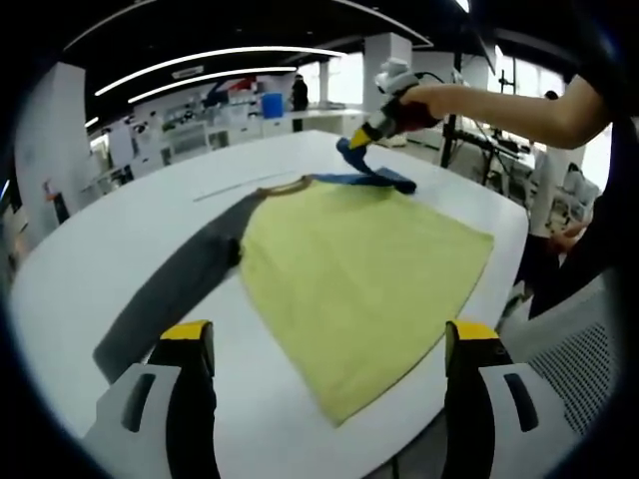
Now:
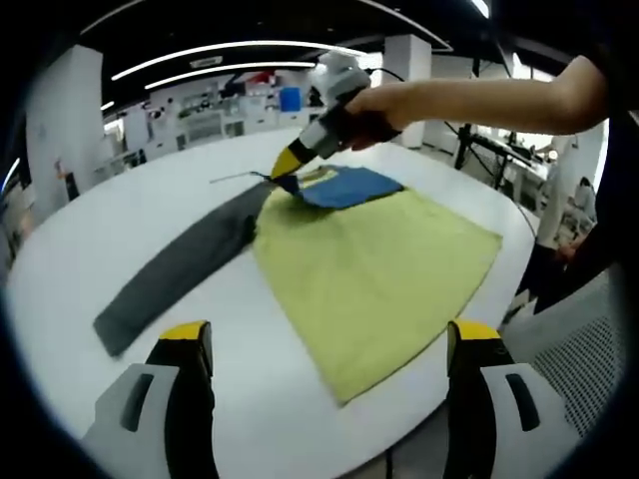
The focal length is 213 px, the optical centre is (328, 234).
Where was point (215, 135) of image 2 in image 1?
[199, 146]
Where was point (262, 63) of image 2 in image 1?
[243, 70]
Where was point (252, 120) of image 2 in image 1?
[235, 129]
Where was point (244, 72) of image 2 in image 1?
[226, 80]
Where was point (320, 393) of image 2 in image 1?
[316, 413]
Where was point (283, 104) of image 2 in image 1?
[265, 110]
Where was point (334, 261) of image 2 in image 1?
[322, 278]
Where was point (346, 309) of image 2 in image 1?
[337, 328]
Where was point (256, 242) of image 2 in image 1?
[242, 264]
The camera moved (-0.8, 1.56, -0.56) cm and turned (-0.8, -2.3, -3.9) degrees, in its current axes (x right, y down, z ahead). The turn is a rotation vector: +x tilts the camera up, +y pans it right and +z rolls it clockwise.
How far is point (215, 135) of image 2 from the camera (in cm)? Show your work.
Match in image 1: (199, 146)
Lens distortion: too large to triangulate
Depth by eye: about 183.9 cm
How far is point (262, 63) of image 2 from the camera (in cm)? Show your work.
Match in image 1: (243, 70)
Lens distortion: too large to triangulate
Depth by eye: about 459.7 cm
